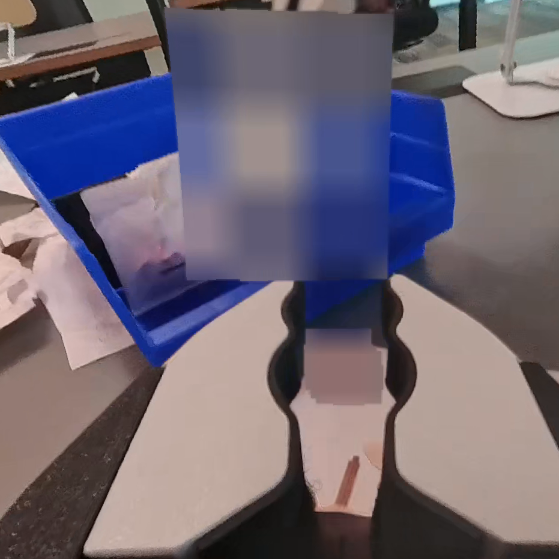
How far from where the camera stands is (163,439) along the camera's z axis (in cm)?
8.0

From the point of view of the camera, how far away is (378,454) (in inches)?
8.28

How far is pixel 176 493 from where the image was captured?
7.1 centimetres

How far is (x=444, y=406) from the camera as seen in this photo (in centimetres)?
8.0

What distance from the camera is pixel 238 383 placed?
90 mm

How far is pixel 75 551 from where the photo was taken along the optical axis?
2.55 inches

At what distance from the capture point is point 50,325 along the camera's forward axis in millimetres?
366

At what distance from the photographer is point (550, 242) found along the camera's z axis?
310mm
